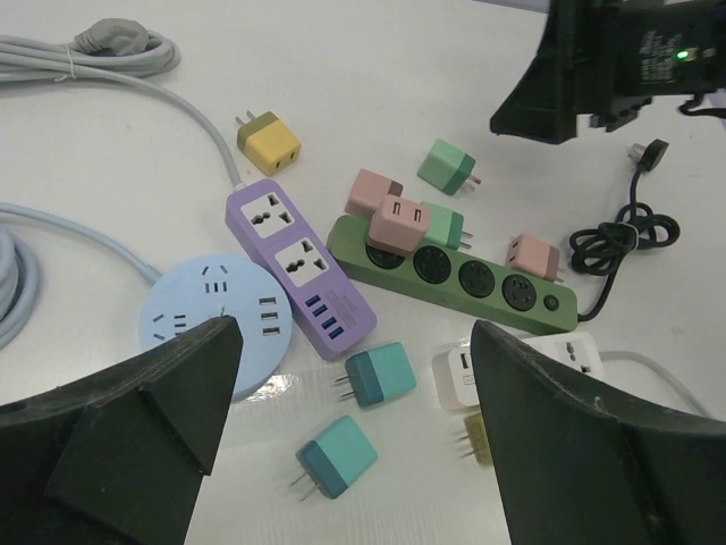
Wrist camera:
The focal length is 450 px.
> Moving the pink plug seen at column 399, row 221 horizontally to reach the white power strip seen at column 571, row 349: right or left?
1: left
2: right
2
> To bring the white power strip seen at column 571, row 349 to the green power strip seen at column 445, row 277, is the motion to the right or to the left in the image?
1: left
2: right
1
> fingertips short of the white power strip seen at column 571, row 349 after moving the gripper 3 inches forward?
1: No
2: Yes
2
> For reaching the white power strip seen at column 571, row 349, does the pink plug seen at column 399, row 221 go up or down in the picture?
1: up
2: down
2
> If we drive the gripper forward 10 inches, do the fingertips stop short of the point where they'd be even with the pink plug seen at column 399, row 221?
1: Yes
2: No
2
